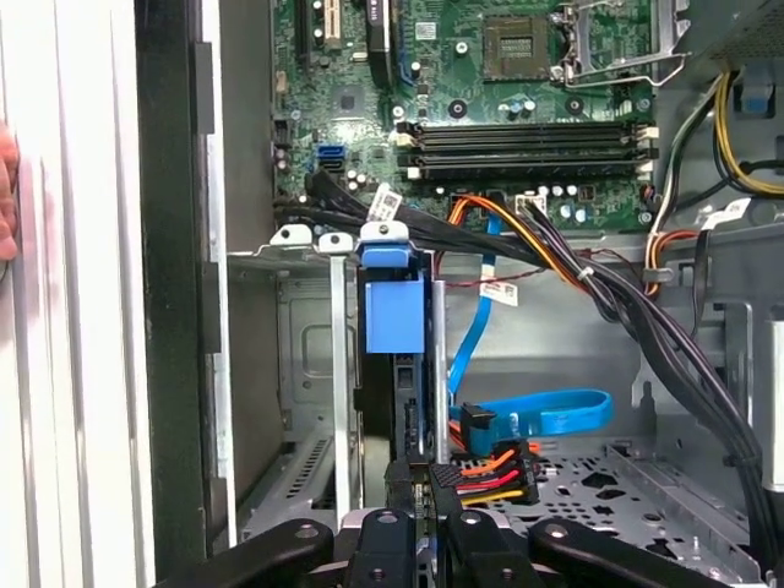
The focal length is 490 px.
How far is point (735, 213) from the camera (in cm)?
23.5
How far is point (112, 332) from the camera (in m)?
0.35
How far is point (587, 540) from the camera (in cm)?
10.0
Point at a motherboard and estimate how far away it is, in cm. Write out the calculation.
Position in the image: (439, 101)
Edges: (275, 115), (652, 115)
Size in the image = 652 − 275 = 377 px
Actual size ≈ 24.3 cm
Distance = focal length × actual size / size in the image = 490 × 24.3 / 377 = 31.6 cm
